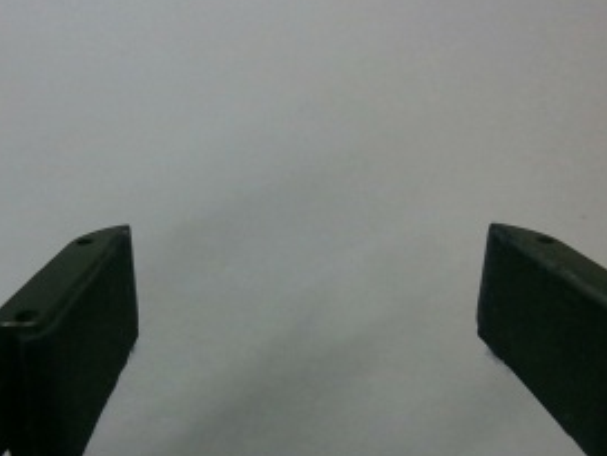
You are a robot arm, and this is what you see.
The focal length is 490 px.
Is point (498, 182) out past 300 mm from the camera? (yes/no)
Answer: No.
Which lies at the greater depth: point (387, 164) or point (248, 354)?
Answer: Point (387, 164).
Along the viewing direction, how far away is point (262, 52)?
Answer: 212 mm.
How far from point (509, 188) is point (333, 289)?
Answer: 73 mm.
